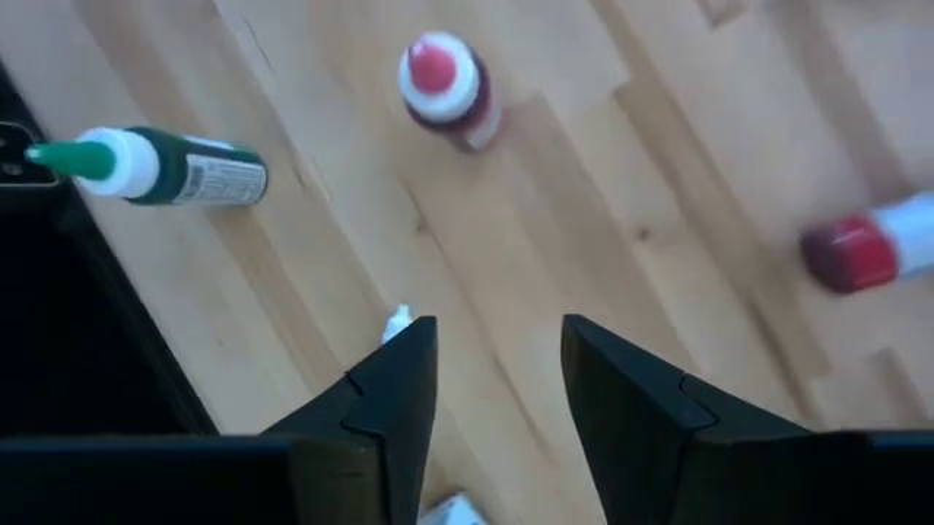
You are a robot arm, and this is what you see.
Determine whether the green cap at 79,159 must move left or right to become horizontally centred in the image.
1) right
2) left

1

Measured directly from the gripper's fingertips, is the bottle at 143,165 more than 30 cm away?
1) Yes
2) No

2

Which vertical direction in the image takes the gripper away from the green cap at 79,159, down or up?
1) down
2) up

1

